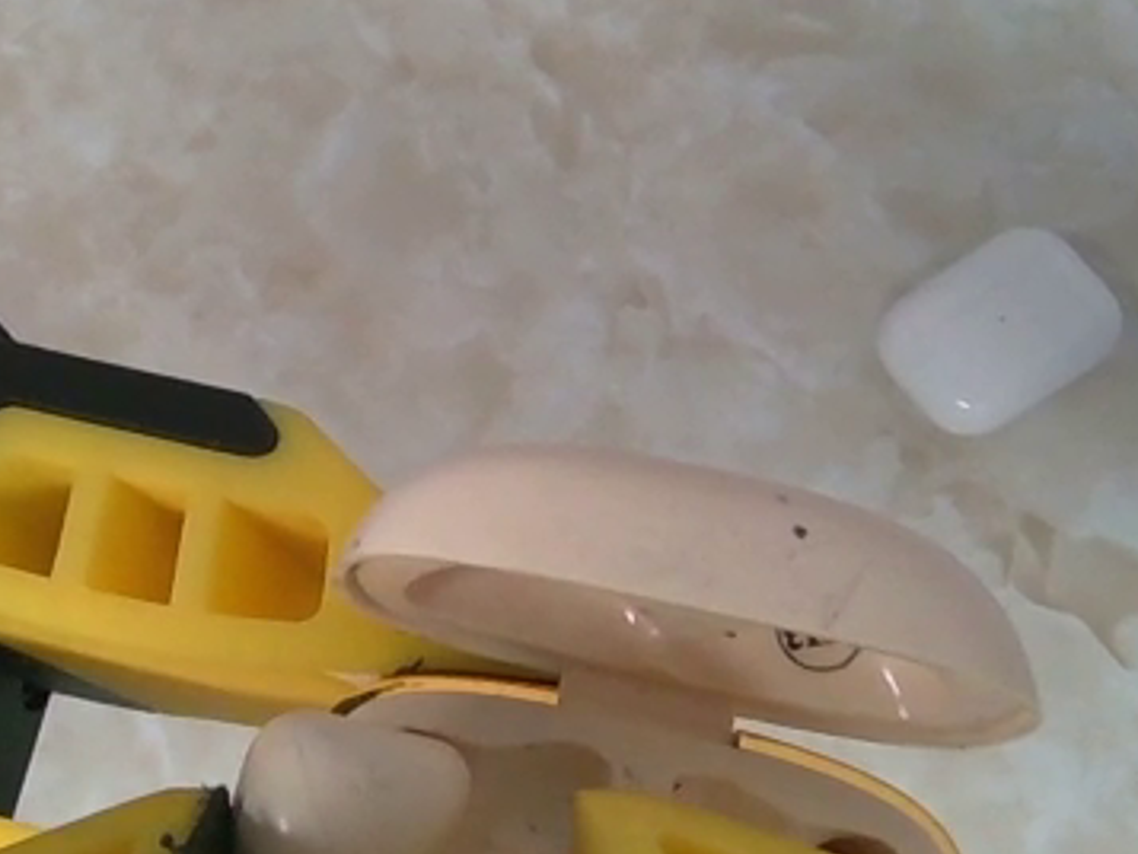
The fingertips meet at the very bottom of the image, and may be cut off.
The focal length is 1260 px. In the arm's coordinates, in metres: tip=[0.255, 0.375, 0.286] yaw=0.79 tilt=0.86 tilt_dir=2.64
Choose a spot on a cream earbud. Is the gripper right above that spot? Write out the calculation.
Cream earbud: pixel (336, 836)
Where the gripper would land: (404, 850)
Offset right in the image ≈ -0.002 m
Offset up in the image ≈ 0.001 m
Image right, in the arm's axes = (cos(yaw), sin(yaw)) = (cos(0.79), sin(0.79)) = (0.704, 0.710)
Image up, in the arm's axes = (-sin(yaw), cos(yaw)) = (-0.710, 0.704)
Move = offset right × image right + offset up × image up = -0.002 × (0.704, 0.710) + 0.001 × (-0.710, 0.704) = (-0.002, -0.001) m
Goal = tip + move = (0.255, 0.375) + (-0.002, -0.001) = (0.253, 0.374) m
Distance to move = √((-0.002)² + (-0.001)²) = 0.002 m
Lined up (within 0.02 m)? 0.002 < 0.02, so yes
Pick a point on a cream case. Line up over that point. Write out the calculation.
Cream case: pixel (683, 594)
Where the gripper would land: (404, 850)
Offset right in the image ≈ 0.023 m
Offset up in the image ≈ 0.017 m
Image right, in the arm's axes = (cos(yaw), sin(yaw)) = (cos(0.79), sin(0.79)) = (0.704, 0.710)
Image up, in the arm's axes = (-sin(yaw), cos(yaw)) = (-0.710, 0.704)
Move = offset right × image right + offset up × image up = 0.023 × (0.704, 0.710) + 0.017 × (-0.710, 0.704) = (0.004, 0.028) m
Goal = tip + move = (0.255, 0.375) + (0.004, 0.028) = (0.259, 0.403) m
Distance to move = √(0.004² + 0.028²) = 0.028 m
Already lined up (within 0.02 m)? 0.028 ≥ 0.02, so no
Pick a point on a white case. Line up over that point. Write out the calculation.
White case: pixel (1002, 326)
Where the gripper would land: (404, 850)
Offset right in the image ≈ 0.093 m
Offset up in the image ≈ 0.135 m
Image right, in the arm's axes = (cos(yaw), sin(yaw)) = (cos(0.79), sin(0.79)) = (0.704, 0.710)
Image up, in the arm's axes = (-sin(yaw), cos(yaw)) = (-0.710, 0.704)
Move = offset right × image right + offset up × image up = 0.093 × (0.704, 0.710) + 0.135 × (-0.710, 0.704) = (-0.030, 0.161) m
Goal = tip + move = (0.255, 0.375) + (-0.030, 0.161) = (0.225, 0.536) m
Distance to move = √((-0.030)² + 0.161²) = 0.164 m
Already lined up (within 0.02 m)? 0.164 ≥ 0.02, so no
